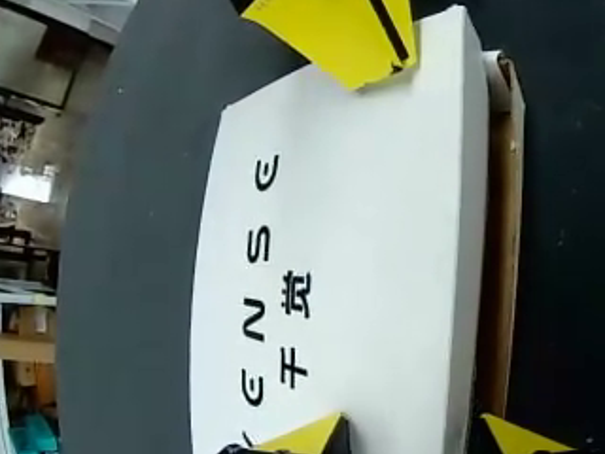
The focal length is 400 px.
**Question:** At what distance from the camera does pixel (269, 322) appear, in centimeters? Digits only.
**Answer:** 13.4

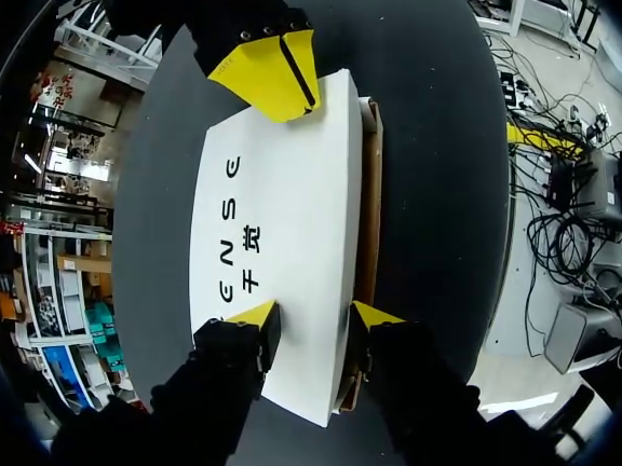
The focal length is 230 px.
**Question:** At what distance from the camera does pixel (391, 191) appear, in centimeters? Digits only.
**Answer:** 14.3

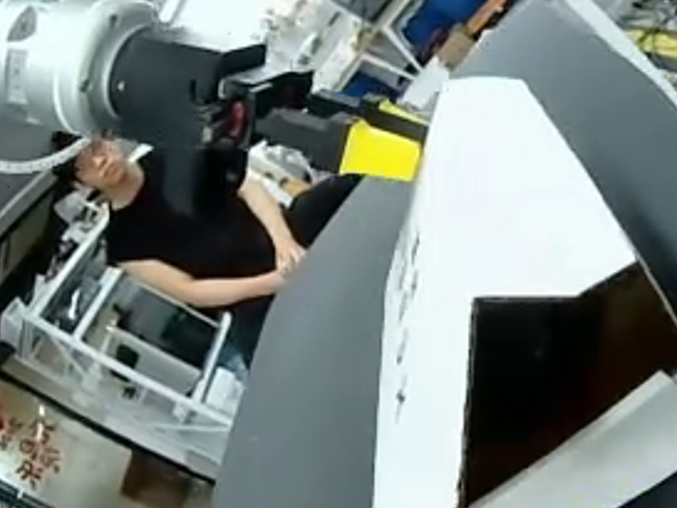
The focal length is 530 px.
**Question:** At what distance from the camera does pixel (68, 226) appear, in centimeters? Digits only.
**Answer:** 380.7

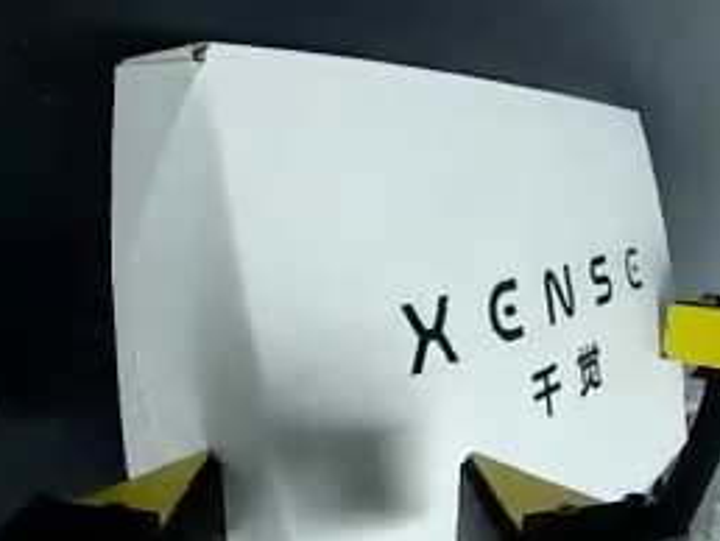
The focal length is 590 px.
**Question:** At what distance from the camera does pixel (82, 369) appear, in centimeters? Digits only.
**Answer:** 14.2

